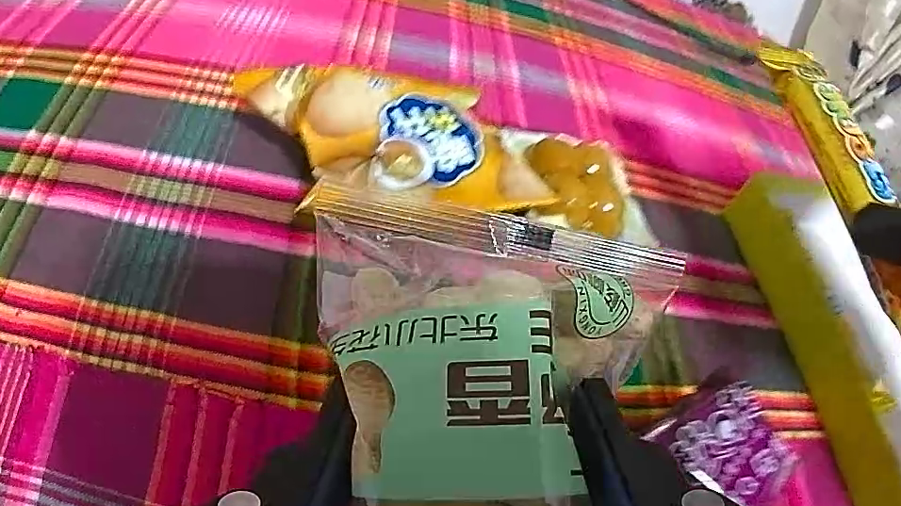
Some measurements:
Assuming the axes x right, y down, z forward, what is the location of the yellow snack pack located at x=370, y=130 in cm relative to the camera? [-3.1, -3.9, 19.1]
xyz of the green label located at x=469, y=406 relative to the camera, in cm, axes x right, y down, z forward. [0.1, 2.6, 9.3]
